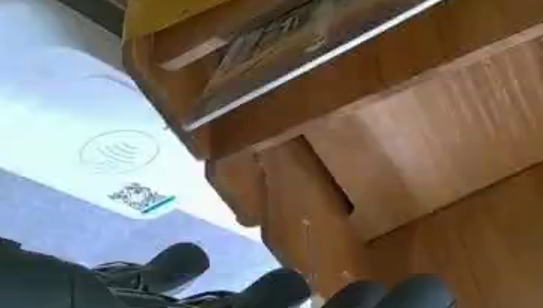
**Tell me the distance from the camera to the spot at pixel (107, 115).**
Maybe 0.232 m.

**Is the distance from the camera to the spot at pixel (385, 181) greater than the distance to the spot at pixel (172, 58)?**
Yes

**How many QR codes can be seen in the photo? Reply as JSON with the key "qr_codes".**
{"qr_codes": 1}

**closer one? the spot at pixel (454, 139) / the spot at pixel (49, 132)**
The spot at pixel (454, 139), it seems.

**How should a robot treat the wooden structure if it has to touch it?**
Touch it gently, without scratching the wood.

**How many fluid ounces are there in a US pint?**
There are 16 fluid ounces in a US pint.

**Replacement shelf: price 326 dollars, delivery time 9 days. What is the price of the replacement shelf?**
326 dollars

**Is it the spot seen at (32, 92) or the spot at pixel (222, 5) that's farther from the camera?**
The spot seen at (32, 92) is the farther one.

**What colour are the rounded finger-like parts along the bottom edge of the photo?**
They are black.

